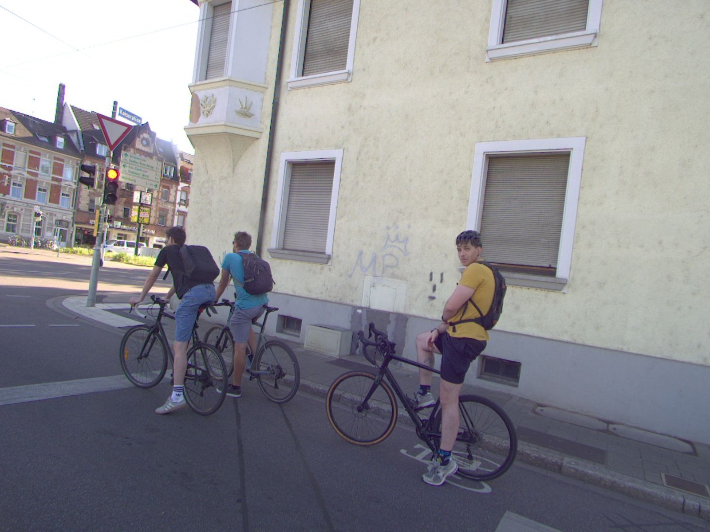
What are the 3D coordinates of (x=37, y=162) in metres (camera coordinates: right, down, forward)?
(-36.64, -11.49, 51.11)

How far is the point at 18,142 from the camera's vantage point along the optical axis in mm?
48824

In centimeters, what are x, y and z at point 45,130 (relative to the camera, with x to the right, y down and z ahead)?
(-3795, -1598, 5434)

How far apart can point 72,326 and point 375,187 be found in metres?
5.97

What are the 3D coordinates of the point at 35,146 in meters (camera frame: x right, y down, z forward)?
(-36.32, -13.13, 50.32)

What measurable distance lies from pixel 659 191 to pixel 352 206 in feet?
15.1

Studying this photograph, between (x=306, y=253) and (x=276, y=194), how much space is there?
4.62 ft

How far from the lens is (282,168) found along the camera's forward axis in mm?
8913

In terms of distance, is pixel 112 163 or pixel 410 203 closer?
pixel 410 203

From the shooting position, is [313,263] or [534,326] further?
[313,263]

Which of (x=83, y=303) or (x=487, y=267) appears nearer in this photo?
(x=487, y=267)

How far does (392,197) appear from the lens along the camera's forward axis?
7.56 meters

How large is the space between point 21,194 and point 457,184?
193ft

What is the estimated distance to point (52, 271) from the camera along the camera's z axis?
18.7 metres

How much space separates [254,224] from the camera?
30.4 feet

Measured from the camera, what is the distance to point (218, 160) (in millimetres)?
9847

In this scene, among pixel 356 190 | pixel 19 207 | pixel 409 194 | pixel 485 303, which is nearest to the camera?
pixel 485 303

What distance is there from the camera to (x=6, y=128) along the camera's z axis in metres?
48.5

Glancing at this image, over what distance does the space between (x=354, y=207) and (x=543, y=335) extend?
3.77m

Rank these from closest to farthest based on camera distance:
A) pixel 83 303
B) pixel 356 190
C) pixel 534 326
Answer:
pixel 534 326, pixel 356 190, pixel 83 303

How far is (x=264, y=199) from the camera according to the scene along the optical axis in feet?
29.4

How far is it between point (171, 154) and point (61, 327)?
67873 mm

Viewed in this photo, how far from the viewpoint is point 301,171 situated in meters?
8.88
